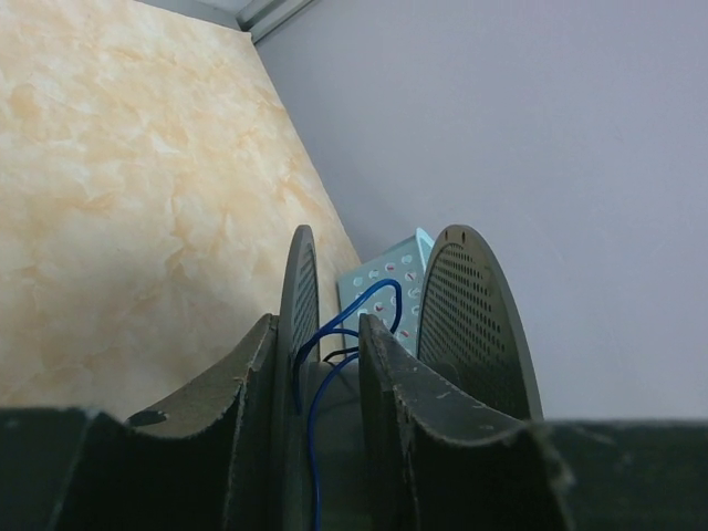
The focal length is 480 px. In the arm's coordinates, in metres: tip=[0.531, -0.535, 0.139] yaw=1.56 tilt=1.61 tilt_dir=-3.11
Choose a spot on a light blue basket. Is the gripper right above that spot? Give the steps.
Light blue basket: at (399, 264)
Where the gripper would land: (106, 422)
Error right in the image ≈ 0.160 m
Error up in the image ≈ 0.173 m
Image right, in the arm's axes = (cos(yaw), sin(yaw)) = (cos(1.56), sin(1.56)) = (0.011, 1.000)
Image up, in the arm's axes = (-sin(yaw), cos(yaw)) = (-1.000, 0.011)
Move = error right × image right + error up × image up = 0.160 × (0.011, 1.000) + 0.173 × (-1.000, 0.011) = (-0.171, 0.162) m
New position = tip + move = (0.531, -0.535) + (-0.171, 0.162) = (0.360, -0.373) m
Length of the move = √((-0.171)² + 0.162²) = 0.236 m
Lined up (within 0.02 m)? 0.236 ≥ 0.02, so no
